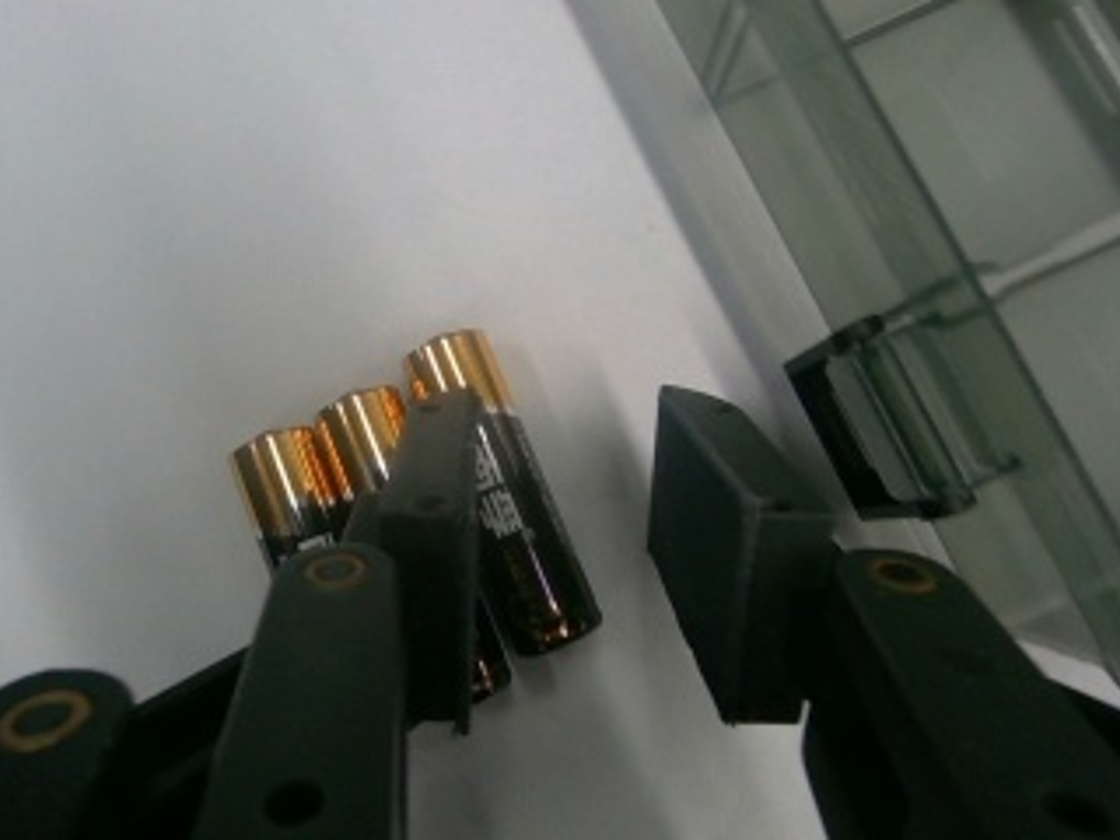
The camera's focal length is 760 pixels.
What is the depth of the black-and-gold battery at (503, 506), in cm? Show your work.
Real size ≈ 5.0 cm
Edges: (435, 338), (560, 645)
Size in the image = sqrt((560 - 435)^2 + (645 - 338)^2) = 331 px
Distance from the camera = focal length * real size / size in the image = 760 * 5.0 / 331 = 11.5 cm
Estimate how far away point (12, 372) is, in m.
0.13
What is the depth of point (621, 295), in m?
0.13
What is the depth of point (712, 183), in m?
0.13
